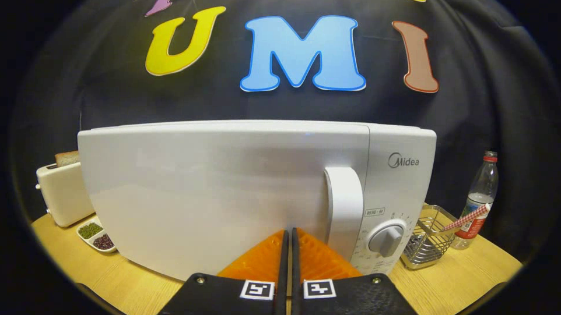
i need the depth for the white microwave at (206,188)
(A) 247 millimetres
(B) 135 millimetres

B

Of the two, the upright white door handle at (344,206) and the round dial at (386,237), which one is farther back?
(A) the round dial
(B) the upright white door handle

A

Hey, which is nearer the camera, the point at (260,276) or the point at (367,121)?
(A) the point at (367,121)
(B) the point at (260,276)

B

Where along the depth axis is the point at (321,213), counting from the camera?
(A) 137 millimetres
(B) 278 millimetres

A

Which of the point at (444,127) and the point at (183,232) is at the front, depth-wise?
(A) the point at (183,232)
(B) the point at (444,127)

A

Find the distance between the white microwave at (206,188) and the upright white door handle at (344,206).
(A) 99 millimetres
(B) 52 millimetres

A

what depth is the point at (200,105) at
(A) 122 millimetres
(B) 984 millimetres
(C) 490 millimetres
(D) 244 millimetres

C

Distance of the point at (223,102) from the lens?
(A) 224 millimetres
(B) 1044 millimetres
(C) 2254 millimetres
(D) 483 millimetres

D

